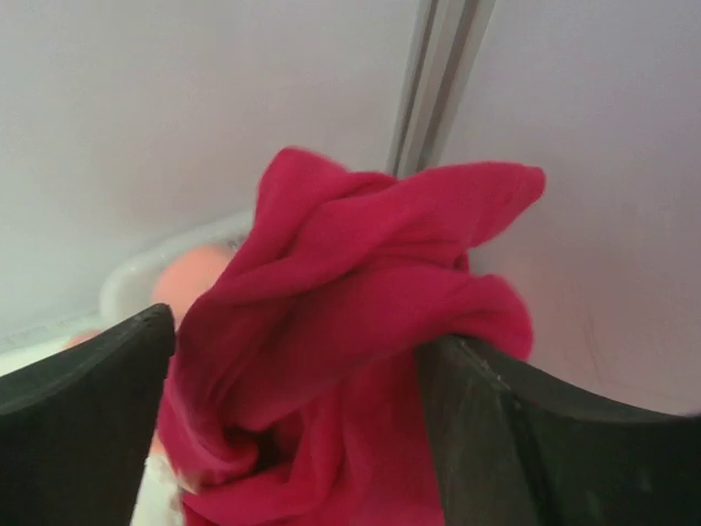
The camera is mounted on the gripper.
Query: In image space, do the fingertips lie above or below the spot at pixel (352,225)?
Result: below
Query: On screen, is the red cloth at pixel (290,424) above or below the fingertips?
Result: below
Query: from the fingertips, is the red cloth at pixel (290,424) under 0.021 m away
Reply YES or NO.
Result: NO
